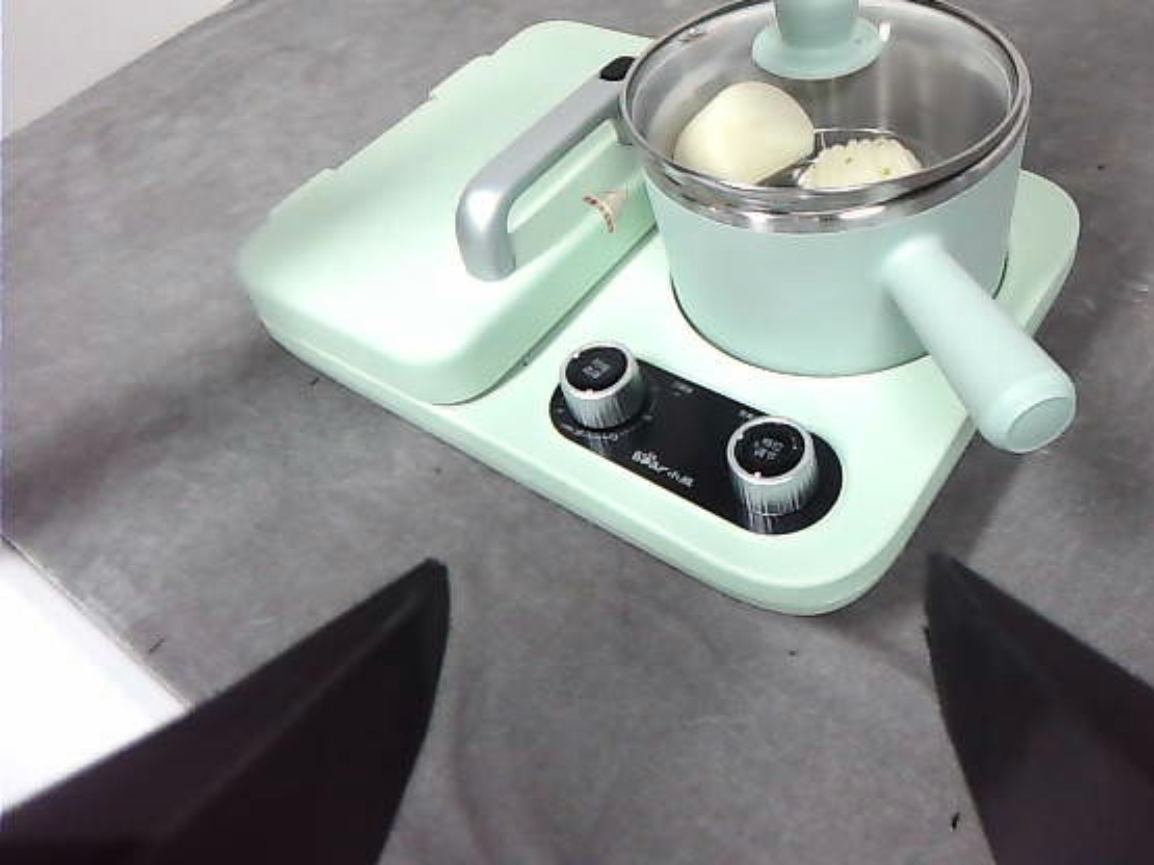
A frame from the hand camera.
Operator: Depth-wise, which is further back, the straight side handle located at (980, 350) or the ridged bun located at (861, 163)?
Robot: The ridged bun
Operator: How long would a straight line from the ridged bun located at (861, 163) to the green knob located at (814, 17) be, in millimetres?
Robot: 66 mm
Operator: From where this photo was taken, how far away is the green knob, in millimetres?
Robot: 344 mm
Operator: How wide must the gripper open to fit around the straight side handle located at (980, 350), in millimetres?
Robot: 28 mm
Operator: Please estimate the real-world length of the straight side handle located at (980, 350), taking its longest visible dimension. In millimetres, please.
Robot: 88 mm
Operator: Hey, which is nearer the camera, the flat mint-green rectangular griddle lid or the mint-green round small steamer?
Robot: The mint-green round small steamer
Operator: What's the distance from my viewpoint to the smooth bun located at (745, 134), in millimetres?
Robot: 401 mm
